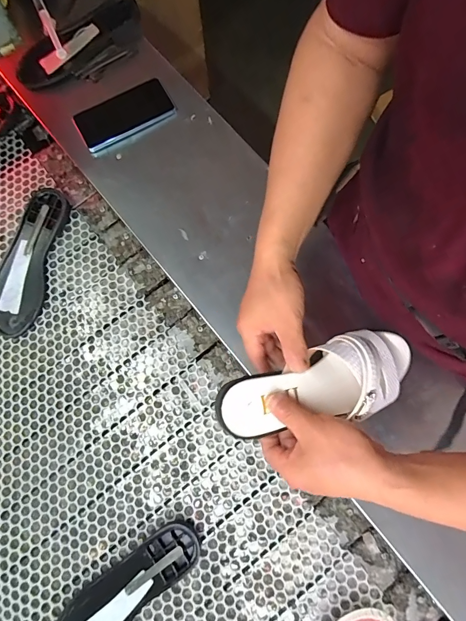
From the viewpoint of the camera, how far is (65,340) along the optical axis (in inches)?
20.82

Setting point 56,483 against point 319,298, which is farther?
point 319,298

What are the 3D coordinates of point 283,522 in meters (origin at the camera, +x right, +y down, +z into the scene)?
(0.069, 0.289, 0.452)

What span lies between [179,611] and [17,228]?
62.0 cm

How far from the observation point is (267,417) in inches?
13.63

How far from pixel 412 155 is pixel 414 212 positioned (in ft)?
0.139

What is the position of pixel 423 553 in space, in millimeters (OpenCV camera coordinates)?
(240, 307, 419)

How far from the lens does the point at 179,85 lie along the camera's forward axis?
1.998ft

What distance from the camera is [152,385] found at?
1.647ft

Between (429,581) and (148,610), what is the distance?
357 millimetres

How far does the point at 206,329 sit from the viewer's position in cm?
52.4

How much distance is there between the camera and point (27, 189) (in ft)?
1.952

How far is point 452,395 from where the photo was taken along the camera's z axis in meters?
0.467

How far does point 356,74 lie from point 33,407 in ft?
1.866

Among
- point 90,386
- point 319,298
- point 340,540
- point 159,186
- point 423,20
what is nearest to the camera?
point 423,20

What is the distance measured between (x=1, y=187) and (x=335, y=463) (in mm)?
668

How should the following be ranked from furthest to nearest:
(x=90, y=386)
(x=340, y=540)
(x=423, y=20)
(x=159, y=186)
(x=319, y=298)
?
(x=319, y=298) → (x=159, y=186) → (x=90, y=386) → (x=340, y=540) → (x=423, y=20)

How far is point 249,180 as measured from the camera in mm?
566

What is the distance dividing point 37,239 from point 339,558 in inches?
25.54

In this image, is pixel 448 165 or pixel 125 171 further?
pixel 125 171

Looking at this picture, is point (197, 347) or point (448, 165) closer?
point (448, 165)

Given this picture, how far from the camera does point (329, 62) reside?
0.316 meters

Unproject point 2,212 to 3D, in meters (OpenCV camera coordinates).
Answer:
(-0.390, -0.164, 0.585)
